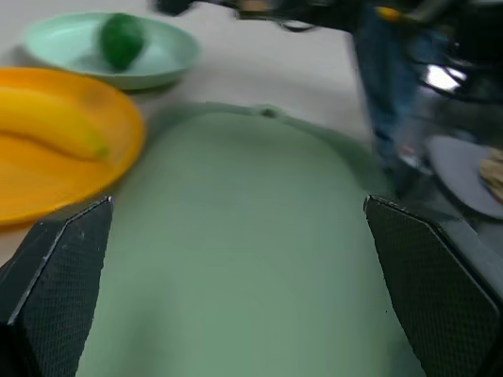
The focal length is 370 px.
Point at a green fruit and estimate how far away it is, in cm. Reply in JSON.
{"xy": [123, 33], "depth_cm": 38.3}
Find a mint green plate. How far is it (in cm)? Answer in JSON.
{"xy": [177, 54], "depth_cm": 45.6}
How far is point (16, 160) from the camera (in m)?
0.269
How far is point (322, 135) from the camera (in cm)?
35.1
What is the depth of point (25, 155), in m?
0.276
